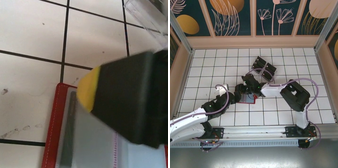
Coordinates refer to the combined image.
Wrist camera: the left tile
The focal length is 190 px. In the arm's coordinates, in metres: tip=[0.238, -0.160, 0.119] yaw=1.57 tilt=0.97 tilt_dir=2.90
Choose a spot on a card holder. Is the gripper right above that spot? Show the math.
Card holder: pixel (85, 145)
Going straight down, the gripper lands at: (39, 154)
Gap right in the picture ≈ 0.049 m
Gap up in the picture ≈ 0.011 m
Picture right, in the arm's axes = (cos(yaw), sin(yaw)) = (cos(1.57), sin(1.57)) = (0.001, 1.000)
Picture up, in the arm's axes = (-sin(yaw), cos(yaw)) = (-1.000, 0.001)
Move = gap right * picture right + gap up * picture up = 0.049 * (0.001, 1.000) + 0.011 * (-1.000, 0.001) = (-0.011, 0.049) m
Goal = tip + move = (0.238, -0.160) + (-0.011, 0.049) = (0.227, -0.111) m
Distance to move = sqrt((-0.011)^2 + 0.049^2) = 0.050 m
Lined up (within 0.02 m)? 0.050 >= 0.02, so no
